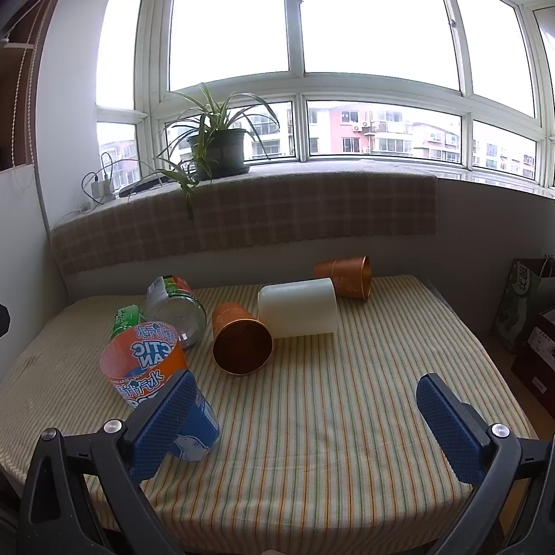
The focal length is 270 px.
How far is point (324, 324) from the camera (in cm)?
33.8
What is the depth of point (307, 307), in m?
0.331
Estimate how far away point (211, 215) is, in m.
0.485
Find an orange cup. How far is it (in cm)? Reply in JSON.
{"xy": [351, 275], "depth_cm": 41.0}
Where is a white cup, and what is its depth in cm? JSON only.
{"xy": [296, 308], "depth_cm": 33.1}
